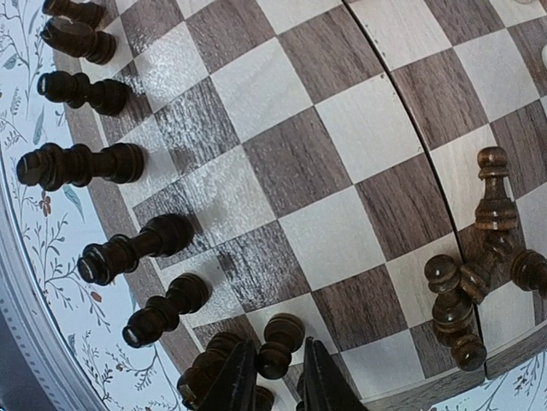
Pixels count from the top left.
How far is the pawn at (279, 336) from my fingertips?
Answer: 0.7 cm
